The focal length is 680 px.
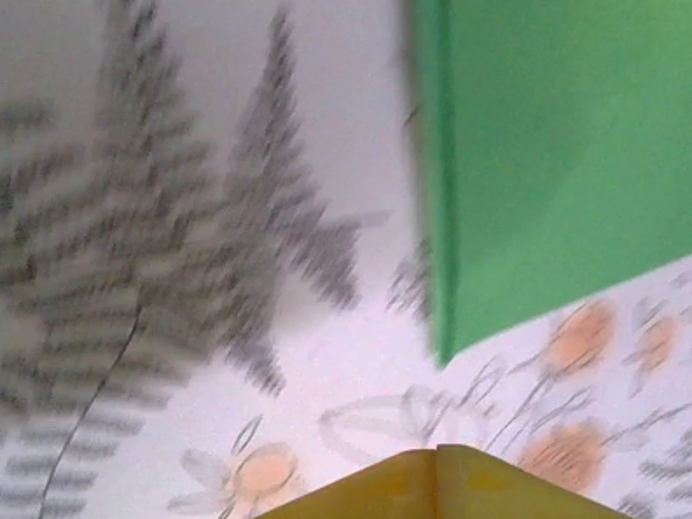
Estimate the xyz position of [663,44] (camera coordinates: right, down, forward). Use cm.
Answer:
(6.2, -4.2, 12.5)

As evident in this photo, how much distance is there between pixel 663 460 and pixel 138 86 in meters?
0.164

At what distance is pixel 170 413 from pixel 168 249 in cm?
2.8

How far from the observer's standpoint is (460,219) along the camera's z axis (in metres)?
0.122

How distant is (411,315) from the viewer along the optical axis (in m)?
0.126

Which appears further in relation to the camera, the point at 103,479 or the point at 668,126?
the point at 668,126

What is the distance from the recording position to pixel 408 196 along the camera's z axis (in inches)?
4.57

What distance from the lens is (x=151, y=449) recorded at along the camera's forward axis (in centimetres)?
11.4

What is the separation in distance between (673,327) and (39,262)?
0.139m

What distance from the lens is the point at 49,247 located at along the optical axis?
9.6 centimetres

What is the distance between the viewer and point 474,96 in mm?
113

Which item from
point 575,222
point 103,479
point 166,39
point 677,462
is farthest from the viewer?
point 677,462

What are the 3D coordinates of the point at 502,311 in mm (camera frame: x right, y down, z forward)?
(31, 11, 135)

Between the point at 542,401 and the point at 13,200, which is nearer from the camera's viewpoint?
the point at 13,200

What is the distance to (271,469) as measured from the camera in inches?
4.95

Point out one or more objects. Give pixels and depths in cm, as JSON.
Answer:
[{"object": "green paper", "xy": [595, 76], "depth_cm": 12.1}]

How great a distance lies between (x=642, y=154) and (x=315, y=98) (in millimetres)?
73

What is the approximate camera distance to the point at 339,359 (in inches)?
4.84
